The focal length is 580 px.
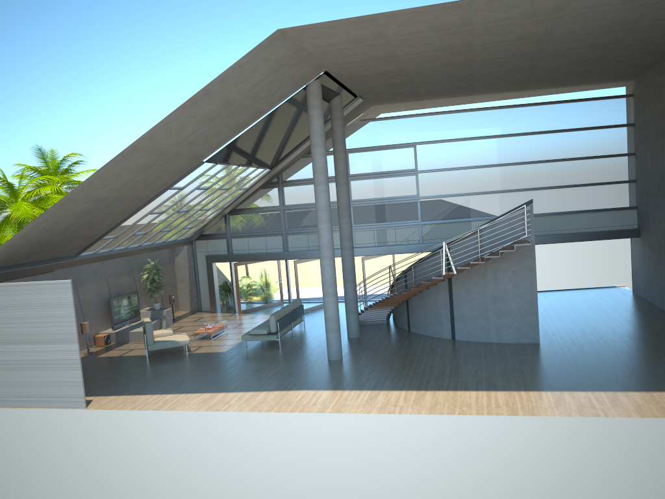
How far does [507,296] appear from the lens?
14.6 meters

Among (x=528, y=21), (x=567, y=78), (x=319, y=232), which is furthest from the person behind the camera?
(x=567, y=78)

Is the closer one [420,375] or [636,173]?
[420,375]

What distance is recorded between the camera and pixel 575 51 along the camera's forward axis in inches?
548

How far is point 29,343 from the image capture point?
40.7ft

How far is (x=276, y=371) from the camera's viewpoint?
13.9 m

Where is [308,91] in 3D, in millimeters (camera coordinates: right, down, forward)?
(-575, -3838, 13979)

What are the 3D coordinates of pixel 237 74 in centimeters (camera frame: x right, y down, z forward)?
(-184, -339, 1116)

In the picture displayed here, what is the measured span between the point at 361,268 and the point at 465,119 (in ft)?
50.7

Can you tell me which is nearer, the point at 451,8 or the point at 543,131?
the point at 451,8

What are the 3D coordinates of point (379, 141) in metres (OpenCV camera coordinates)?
(1.64, -3.76, 20.02)

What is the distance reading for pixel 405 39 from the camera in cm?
1170

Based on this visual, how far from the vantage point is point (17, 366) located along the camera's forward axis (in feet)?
41.2

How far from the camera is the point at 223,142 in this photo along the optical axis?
1440 cm

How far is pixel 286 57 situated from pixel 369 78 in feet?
13.1

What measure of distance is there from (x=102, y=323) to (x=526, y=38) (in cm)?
1503

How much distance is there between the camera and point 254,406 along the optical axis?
455 inches

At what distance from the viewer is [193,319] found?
2145 cm

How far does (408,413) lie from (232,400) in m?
3.78

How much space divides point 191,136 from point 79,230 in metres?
4.05

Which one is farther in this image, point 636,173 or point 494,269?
point 636,173

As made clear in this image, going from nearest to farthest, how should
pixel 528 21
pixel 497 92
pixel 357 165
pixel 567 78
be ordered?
pixel 528 21 → pixel 567 78 → pixel 497 92 → pixel 357 165

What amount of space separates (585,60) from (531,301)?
256 inches
